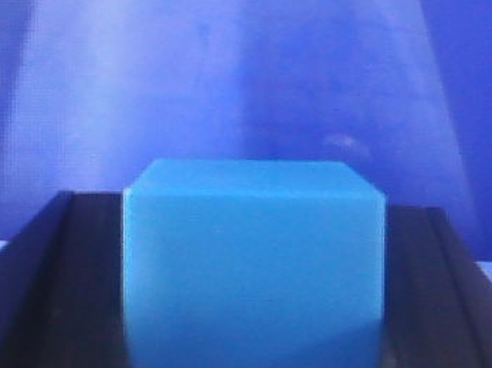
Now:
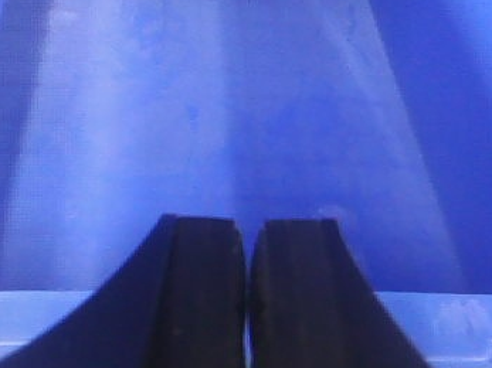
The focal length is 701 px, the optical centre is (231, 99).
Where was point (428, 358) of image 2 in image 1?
hidden
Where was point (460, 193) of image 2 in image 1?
[480, 129]
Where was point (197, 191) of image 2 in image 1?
[205, 115]
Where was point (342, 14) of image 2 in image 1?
out of view
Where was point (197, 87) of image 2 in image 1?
[209, 2]
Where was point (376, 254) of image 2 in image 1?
[388, 188]
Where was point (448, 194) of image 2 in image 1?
[468, 129]
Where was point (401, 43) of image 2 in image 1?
out of view
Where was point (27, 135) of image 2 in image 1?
[29, 46]
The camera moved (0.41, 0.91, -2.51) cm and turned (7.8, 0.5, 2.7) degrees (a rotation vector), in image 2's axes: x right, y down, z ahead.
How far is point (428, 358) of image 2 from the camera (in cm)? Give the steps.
Same point in image 1: hidden, so can't triangulate
Depth by eye ≈ 20.5 cm
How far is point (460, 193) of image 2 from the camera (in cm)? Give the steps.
Same point in image 1: (480, 129)
Lens distortion: small
With the camera's turn undone = (480, 129) rotated by (-7.8, -0.5, -2.7) degrees = (480, 214)
Disparity in y = 214 − 193 = 21 px
Pixels from centre = 214 − 99 = 115 px
Depth = (focal length × move down − pixels from centre × move ahead) / disparity = (701 × 0.91 − 115 × (-2.51)) / 21 = (637.91 − (-288.65)) / 21 = 926.56 / 21 = 44.1 cm
